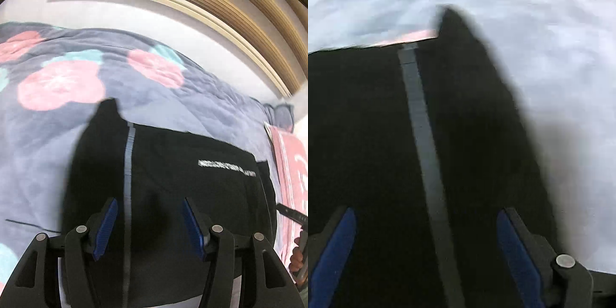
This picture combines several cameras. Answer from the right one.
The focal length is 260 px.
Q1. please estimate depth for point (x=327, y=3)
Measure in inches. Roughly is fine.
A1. 12

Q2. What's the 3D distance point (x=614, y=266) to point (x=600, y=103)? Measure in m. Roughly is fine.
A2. 0.14

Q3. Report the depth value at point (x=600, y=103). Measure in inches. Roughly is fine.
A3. 8

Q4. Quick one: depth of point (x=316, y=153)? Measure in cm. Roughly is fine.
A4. 15

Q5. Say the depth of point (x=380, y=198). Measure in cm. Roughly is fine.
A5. 15

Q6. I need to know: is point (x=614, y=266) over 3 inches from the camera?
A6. yes

